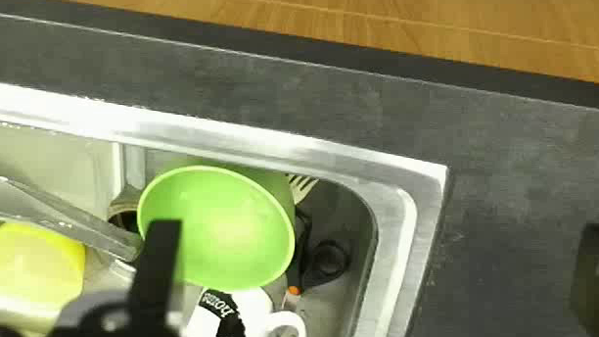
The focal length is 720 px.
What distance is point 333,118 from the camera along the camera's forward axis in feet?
1.656

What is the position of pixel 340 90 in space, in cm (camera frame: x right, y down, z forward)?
(2.7, -5.3, 49.1)

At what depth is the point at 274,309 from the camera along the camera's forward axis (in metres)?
0.777

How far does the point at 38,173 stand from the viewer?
26.81 inches

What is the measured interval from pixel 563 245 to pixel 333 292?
0.264 m

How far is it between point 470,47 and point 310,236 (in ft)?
0.825

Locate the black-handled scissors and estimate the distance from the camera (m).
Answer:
(325, 264), 0.721 m

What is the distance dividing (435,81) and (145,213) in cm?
32.4

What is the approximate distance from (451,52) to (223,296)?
371 millimetres

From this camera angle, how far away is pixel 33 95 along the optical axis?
1.694 ft

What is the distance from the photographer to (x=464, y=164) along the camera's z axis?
0.507 meters

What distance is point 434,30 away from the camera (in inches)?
23.88

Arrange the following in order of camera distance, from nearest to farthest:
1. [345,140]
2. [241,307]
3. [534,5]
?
[345,140]
[534,5]
[241,307]

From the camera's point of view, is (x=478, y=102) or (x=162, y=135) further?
(x=162, y=135)

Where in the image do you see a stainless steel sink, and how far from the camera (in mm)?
[405, 286], 574 mm

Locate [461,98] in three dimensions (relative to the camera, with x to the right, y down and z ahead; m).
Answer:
(0.106, -0.046, 0.480)

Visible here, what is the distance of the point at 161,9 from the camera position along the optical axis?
22.97 inches

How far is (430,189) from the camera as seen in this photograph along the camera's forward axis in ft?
1.708

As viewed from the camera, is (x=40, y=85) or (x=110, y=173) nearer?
(x=40, y=85)
